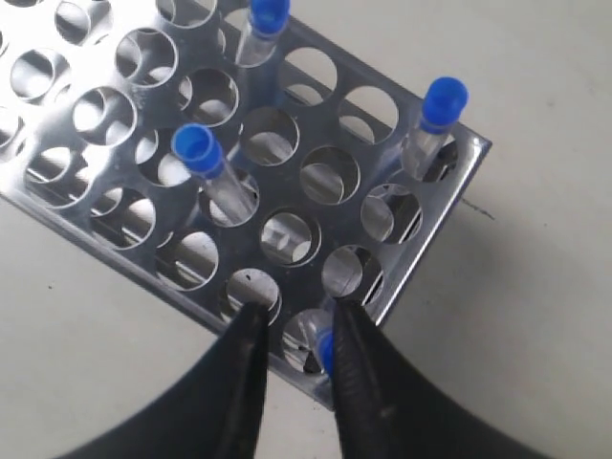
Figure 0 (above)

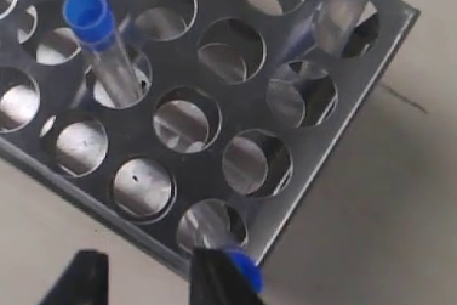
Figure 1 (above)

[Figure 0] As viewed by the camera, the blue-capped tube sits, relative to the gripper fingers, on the right.
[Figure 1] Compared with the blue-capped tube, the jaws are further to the right in the image.
